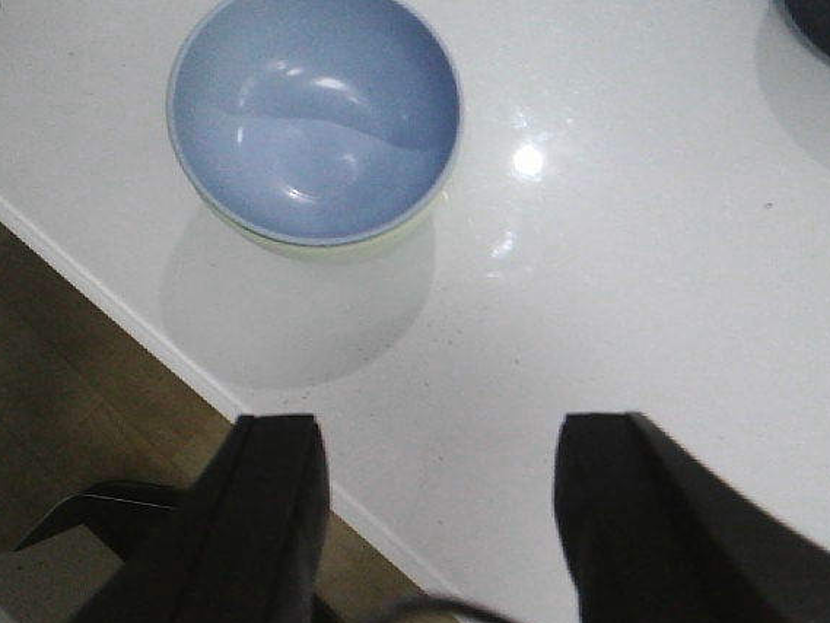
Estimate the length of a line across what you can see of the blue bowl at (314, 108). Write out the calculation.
True span ~ 13.4 cm
Opposite edges: (168, 110), (458, 110)
Span in the image = 458 - 168 = 290 px
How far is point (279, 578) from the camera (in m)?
0.078
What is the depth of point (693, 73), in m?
0.443
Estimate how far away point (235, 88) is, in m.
0.364
